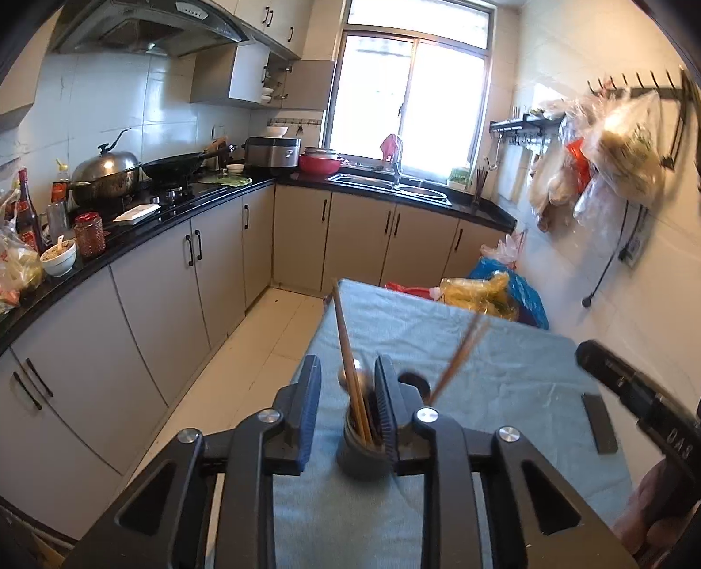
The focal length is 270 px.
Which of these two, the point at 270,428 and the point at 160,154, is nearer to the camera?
the point at 270,428

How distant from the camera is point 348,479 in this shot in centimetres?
26.5

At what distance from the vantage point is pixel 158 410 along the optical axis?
805mm

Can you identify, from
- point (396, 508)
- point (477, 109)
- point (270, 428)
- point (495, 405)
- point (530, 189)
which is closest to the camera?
point (270, 428)

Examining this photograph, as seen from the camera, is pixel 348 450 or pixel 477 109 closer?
pixel 348 450

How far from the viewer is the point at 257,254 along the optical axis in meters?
1.546

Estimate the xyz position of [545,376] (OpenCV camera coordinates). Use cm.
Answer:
(43.3, 19.9, 46.1)

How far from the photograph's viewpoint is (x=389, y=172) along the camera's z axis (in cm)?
190.2

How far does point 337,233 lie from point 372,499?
1480 millimetres

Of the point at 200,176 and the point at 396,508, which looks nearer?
the point at 396,508

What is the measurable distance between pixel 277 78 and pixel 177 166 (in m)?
1.312

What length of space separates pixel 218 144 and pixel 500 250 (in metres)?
1.520

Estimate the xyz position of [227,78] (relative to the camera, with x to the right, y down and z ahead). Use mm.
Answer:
(-659, -1124, 1040)

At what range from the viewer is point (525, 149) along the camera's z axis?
1194 mm

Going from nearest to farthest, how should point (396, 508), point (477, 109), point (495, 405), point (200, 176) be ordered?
point (396, 508)
point (495, 405)
point (200, 176)
point (477, 109)

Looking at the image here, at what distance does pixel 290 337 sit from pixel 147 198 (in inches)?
41.03

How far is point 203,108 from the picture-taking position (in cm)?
127.0

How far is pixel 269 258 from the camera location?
1.747 meters

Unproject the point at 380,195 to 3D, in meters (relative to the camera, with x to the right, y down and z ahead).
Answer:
(0.168, -0.495, 1.449)

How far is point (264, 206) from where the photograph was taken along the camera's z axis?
146.3cm

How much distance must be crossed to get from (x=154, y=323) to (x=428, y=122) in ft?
6.897

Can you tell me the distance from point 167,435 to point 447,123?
8.326 feet

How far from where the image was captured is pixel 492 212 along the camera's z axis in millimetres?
1577
